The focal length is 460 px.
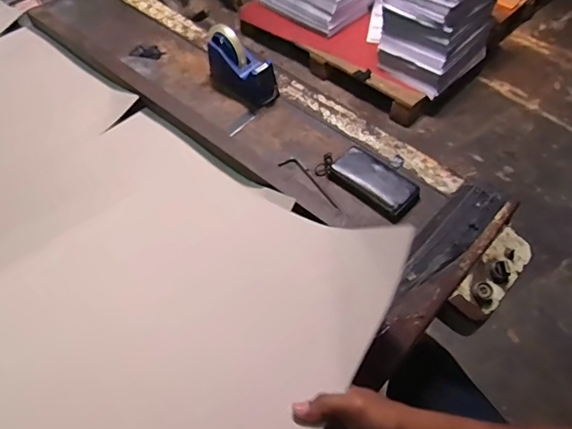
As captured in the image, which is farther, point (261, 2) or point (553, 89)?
point (261, 2)

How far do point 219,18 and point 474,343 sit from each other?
2.13 meters

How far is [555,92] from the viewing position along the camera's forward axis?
223.8 centimetres

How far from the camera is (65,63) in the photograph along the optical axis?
1.06m

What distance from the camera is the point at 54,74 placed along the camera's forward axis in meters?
1.05

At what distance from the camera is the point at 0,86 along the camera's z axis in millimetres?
1033

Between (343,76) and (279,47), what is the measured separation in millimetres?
410

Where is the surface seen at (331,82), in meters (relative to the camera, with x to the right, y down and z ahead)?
(0.232, -0.662, 2.292)

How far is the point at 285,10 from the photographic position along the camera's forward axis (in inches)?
96.44

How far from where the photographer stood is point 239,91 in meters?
0.95

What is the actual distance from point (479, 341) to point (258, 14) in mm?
2062

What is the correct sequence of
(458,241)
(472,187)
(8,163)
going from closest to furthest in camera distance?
(458,241), (472,187), (8,163)

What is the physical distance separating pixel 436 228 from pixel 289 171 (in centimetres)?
28.6

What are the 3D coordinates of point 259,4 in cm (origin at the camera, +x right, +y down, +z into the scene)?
(-14.5, -116.3, 255.7)

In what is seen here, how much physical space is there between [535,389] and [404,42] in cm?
144.7

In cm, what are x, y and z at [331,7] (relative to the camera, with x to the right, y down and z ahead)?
(22.1, -98.7, 217.8)

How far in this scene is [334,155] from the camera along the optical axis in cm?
85.4

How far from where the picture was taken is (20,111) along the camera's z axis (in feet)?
3.24

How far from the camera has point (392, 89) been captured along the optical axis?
2.13 m

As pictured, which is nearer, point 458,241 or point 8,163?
point 458,241

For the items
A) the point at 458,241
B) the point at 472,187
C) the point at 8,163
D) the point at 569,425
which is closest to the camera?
the point at 458,241

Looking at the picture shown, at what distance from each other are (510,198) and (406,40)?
0.80 m
